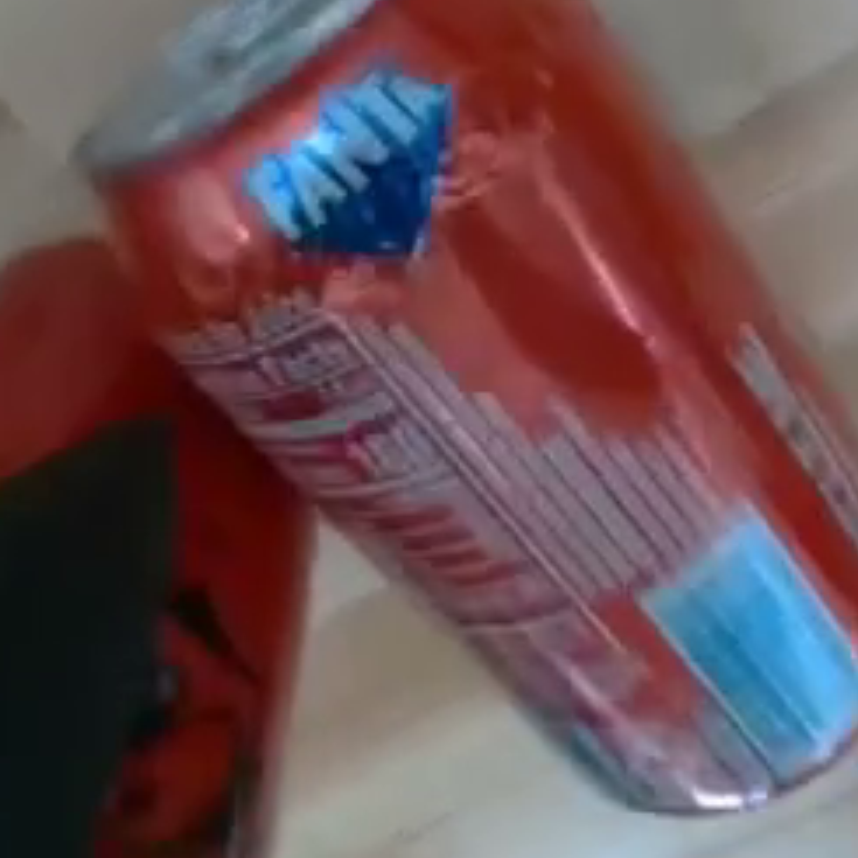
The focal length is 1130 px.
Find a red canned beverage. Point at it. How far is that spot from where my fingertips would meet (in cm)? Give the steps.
Where the fingertips would meet: pixel (581, 462), depth ≈ 10.9 cm
Red canned beverage: pixel (464, 306), depth ≈ 10.1 cm
Ahead = object depth − fingertip depth = 10.1 − 10.9 = -0.8 cm
Right of the fingertips ≈ -1.1 cm
Down from the fingertips ≈ -1.5 cm
Straight-line distance = √(ahead² + right² + down²) = √((-0.8)² + (-1.1)² + (-1.5)²) = 2.0 cm
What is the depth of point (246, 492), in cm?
12.8
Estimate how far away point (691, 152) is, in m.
0.16
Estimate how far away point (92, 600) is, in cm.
8.4
